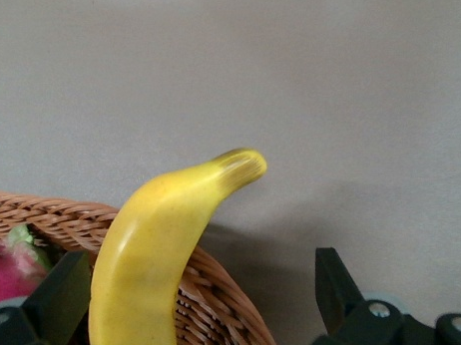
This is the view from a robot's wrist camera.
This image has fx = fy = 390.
In a mirrored, selfie-style preview of this shot, which way from the magenta dragon fruit at [5, 270] is the yellow banana at [154, 233]: left or right?
(A) right
(B) left
-> B
With a horizontal ruler's zero at the left edge of the photo, which has the smaller reading, the magenta dragon fruit at [5, 270] or the yellow banana at [154, 233]?
(A) the magenta dragon fruit
(B) the yellow banana
-> A
